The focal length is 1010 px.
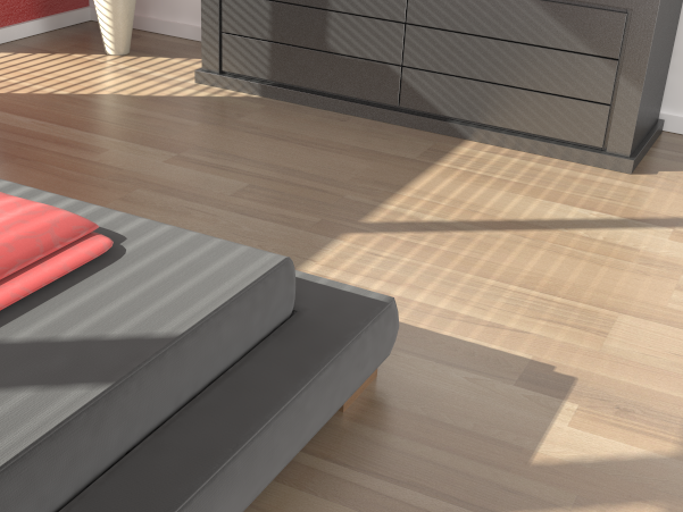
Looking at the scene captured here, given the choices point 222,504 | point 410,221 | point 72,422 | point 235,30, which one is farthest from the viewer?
point 235,30

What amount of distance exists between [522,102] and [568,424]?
1.71 meters

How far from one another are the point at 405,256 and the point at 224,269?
0.91 m

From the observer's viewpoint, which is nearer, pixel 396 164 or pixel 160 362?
pixel 160 362

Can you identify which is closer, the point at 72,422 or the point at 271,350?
the point at 72,422

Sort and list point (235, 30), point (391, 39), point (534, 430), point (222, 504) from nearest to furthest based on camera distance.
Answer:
point (222, 504), point (534, 430), point (391, 39), point (235, 30)

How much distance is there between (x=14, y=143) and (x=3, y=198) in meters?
1.39

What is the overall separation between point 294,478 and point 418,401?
36 centimetres

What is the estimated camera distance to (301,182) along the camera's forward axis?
314 cm

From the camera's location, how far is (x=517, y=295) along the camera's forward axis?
8.26 feet

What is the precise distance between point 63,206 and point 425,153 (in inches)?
63.6

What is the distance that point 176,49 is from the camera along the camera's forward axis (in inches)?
177

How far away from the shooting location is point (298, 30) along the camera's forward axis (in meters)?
3.77

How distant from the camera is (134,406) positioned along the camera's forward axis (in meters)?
1.55

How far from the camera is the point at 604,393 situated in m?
2.12

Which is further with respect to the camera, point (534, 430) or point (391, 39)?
point (391, 39)

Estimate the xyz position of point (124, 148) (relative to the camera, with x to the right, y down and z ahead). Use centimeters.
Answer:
(-71, -35, 332)

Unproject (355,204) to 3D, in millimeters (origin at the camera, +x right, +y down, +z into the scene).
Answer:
(41, -151, 2996)

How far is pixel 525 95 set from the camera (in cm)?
346

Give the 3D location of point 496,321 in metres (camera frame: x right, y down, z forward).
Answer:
(0.37, 0.16, 2.39)

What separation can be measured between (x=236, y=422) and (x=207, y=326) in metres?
0.18

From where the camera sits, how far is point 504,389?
2.12 meters

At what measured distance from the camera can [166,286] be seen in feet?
5.89
